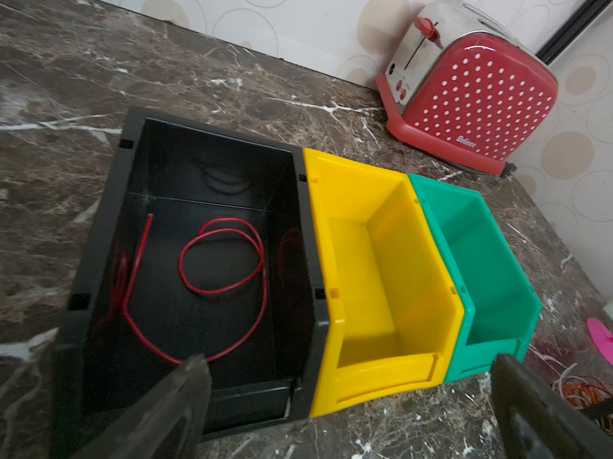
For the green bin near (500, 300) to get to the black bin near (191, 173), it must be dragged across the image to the left.
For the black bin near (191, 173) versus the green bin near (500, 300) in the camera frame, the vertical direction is up.
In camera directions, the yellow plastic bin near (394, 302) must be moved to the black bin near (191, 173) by 17.0cm left, 11.4cm up and 6.2cm back.
